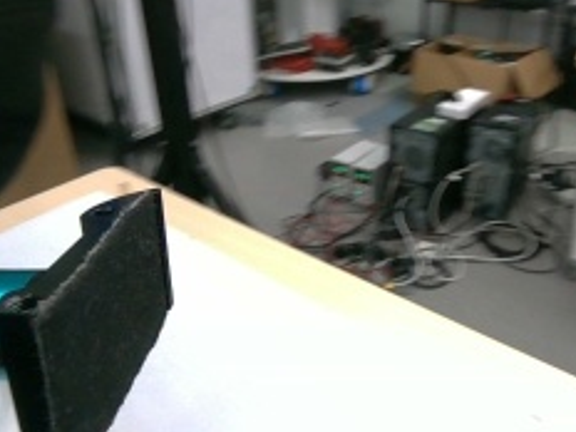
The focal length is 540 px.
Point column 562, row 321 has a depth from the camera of 1.39 metres.
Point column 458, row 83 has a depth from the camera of 2.52 metres.
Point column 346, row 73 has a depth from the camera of 2.88 metres.
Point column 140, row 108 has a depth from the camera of 2.20 metres.
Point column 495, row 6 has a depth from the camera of 2.75 metres.
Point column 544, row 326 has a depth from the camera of 1.39 metres.
